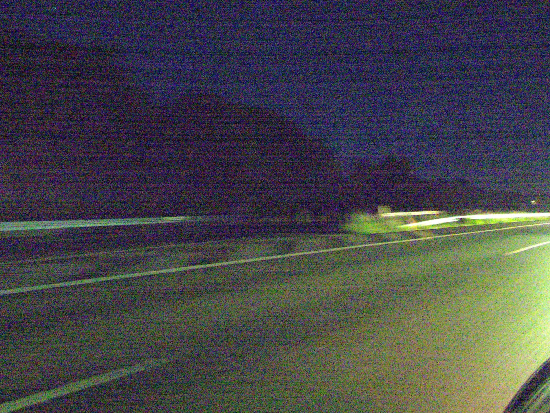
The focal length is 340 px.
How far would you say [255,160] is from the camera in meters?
25.4

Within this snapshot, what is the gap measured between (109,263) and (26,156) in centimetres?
1041

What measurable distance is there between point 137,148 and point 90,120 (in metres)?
2.70

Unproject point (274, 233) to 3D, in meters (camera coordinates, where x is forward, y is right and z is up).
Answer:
(16.22, -0.04, -1.25)

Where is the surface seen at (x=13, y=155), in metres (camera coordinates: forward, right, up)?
(14.92, -11.55, 2.15)

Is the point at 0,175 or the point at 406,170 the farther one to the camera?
the point at 406,170

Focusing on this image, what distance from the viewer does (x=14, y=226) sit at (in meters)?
12.7

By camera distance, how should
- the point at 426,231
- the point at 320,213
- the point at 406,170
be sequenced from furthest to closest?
the point at 406,170 → the point at 320,213 → the point at 426,231

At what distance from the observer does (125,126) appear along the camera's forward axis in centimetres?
1907

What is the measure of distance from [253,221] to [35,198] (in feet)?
51.3

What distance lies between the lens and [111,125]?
19.7 m

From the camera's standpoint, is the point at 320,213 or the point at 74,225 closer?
the point at 74,225

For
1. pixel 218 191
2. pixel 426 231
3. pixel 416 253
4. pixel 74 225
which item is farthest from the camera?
pixel 218 191

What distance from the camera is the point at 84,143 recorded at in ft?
52.5

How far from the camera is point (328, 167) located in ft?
124

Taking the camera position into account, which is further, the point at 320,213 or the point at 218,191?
the point at 320,213

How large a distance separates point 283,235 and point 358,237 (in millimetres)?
3333

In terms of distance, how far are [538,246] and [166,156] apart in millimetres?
18209

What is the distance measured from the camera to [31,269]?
7253 millimetres

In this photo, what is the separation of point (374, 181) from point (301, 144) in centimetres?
2135

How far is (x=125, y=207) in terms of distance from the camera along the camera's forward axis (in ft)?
64.9

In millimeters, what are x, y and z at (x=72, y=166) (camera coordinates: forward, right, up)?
(15999, -9551, 1816)

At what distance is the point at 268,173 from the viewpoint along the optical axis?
27.8 m
